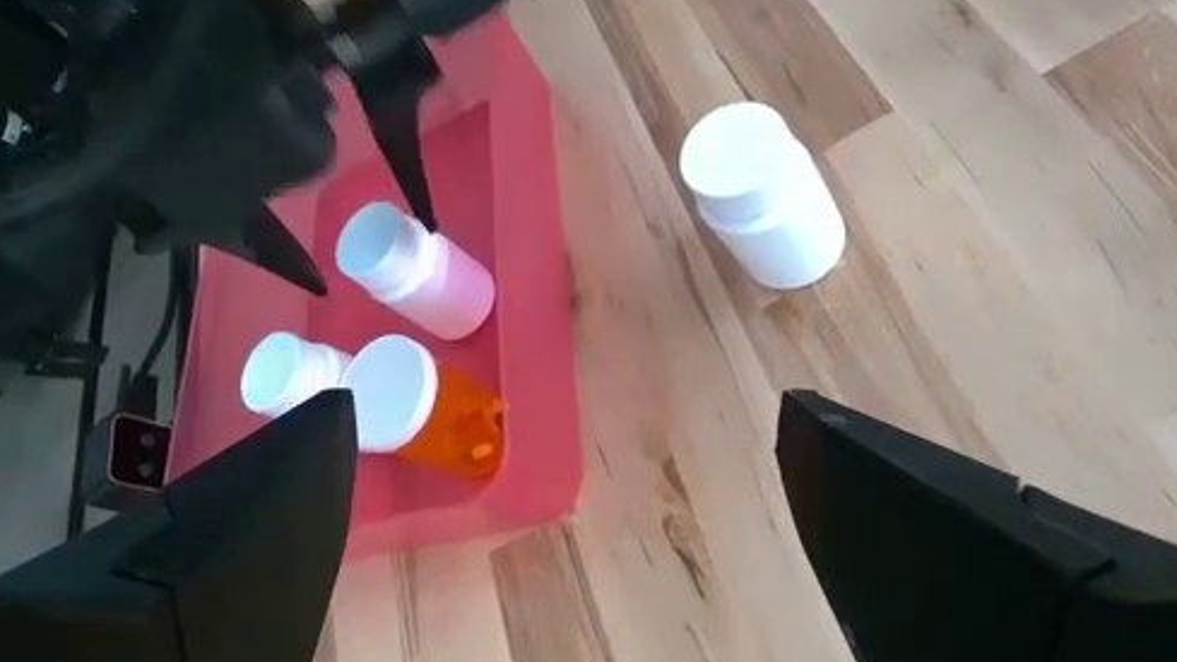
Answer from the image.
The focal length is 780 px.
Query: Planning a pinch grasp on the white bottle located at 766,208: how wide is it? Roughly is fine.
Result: Approximately 4 centimeters
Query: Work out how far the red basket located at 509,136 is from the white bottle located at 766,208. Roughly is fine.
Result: Approximately 13 centimeters
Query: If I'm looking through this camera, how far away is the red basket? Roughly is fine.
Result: Approximately 34 centimeters
